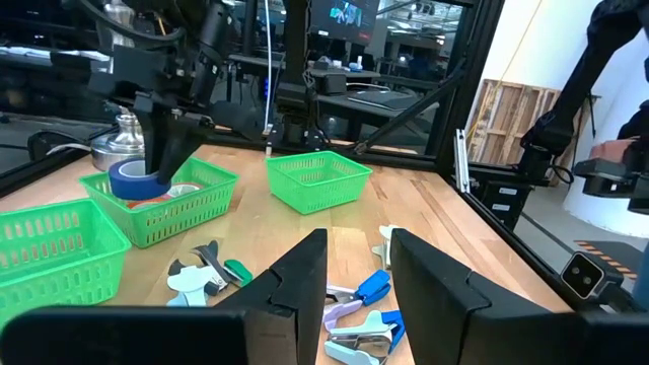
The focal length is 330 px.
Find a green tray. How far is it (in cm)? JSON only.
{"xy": [300, 187], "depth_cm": 48.5}
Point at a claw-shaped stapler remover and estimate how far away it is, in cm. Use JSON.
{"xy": [350, 298], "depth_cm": 33.2}
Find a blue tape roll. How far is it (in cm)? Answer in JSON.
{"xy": [134, 186], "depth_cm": 35.4}
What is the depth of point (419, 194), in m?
0.66
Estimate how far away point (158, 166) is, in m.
0.37
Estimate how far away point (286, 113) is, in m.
0.72
